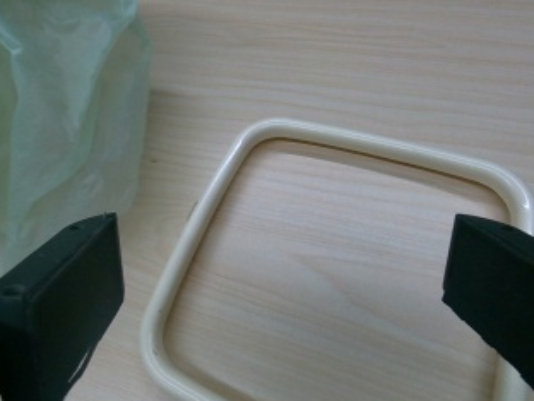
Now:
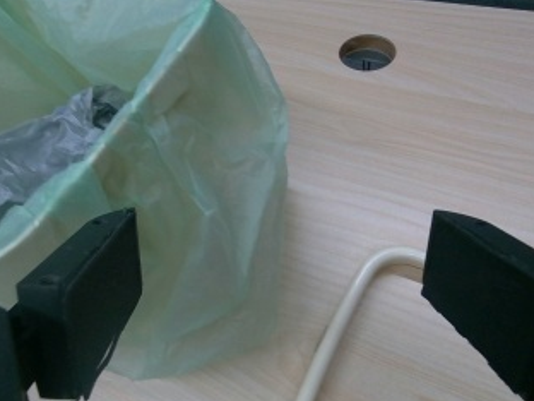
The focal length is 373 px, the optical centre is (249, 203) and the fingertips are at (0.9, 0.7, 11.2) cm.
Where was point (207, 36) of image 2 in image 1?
out of view
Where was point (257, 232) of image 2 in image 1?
[93, 89]
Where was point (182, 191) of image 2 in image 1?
out of view
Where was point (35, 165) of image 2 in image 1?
out of view
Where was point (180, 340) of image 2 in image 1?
[32, 217]
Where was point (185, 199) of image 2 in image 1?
out of view
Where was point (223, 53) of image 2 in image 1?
out of view
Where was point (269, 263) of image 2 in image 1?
[120, 129]
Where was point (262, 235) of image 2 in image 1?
[105, 99]
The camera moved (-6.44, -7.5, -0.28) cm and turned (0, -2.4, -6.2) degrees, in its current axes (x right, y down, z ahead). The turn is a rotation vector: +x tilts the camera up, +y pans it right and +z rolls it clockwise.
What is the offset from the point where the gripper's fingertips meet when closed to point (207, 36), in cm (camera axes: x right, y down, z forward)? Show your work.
In image 1: out of view, so can't triangulate
Depth: about 15.8 cm
Right of the camera = (x - centre x) * depth / focal length = (207 - 249) * 15.8 / 373 = -1.8 cm
Down from the camera = (y - centre y) * depth / focal length = (36 - 203) * 15.8 / 373 = -7.1 cm
Offset = (right, down, depth) - fingertips = (-1.8, -7.1, 15.8) - (0.9, 0.7, 11.2) = (-2.7, -7.8, 4.6) cm
If I closed now, would that point be between the fingertips? no
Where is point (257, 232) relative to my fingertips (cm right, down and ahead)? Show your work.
In image 1: (93, 89)
Lens distortion: small
Corrected for the turn = (93, 89) rotated by (0, 2.4, 6.2) degrees = (124, 76)
Disparity in y = 76 - 232 = -156 px
Pixels from centre = 76 - 203 = -127 px
Depth = (focal length * move down - pixels from centre * move ahead) / disparity = (373 * (-7.5) - (-127) * (-0.28)) / (-156) = (-2797.5 - 35.56) / (-156) = -2833.06 / (-156) = 18.2 cm
Right of the camera = (x - centre x) * depth / focal length = (257 - 249) * 18.2 / 373 = 0.4 cm
Down from the camera = (y - centre y) * depth / focal length = (232 - 203) * 18.2 / 373 = 1.4 cm
Offset = (right, down, depth) - fingertips = (0.4, 1.4, 18.2) - (0.9, 0.7, 11.2) = (-0.5, 0.7, 7.0) cm
If I closed now, would that point be between the fingertips? no
